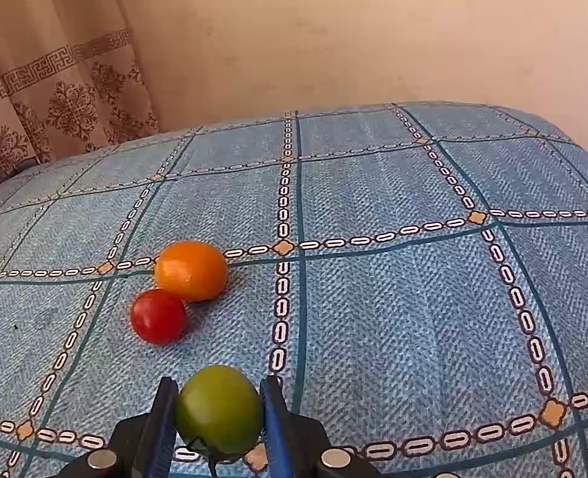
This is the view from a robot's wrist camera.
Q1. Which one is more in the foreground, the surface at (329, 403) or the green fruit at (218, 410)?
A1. The green fruit at (218, 410)

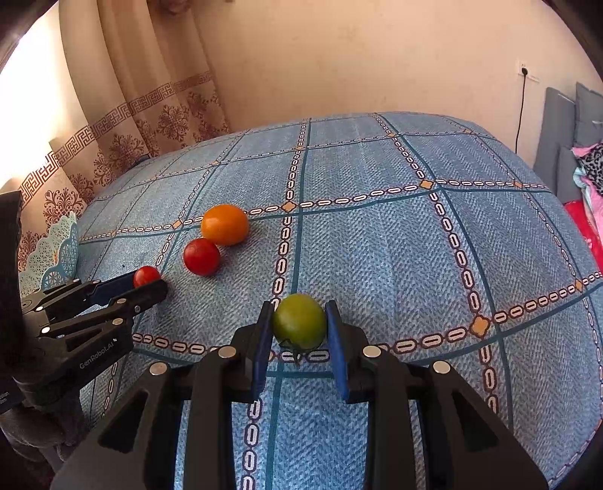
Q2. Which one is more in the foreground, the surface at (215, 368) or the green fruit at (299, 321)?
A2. The surface at (215, 368)

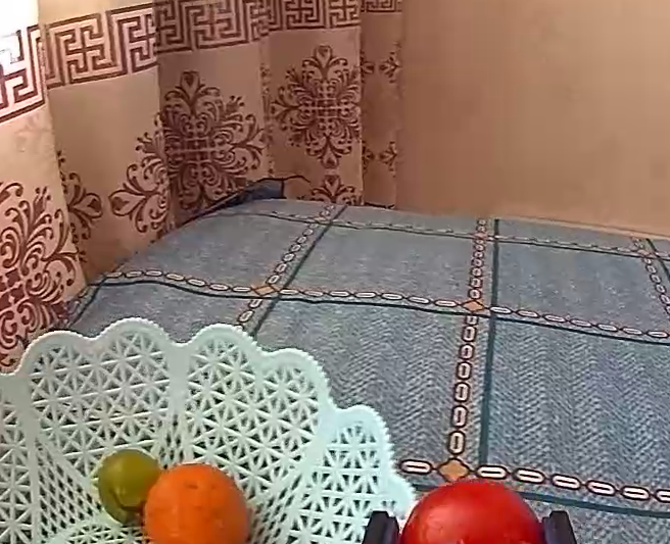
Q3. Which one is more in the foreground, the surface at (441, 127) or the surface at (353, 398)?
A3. The surface at (353, 398)

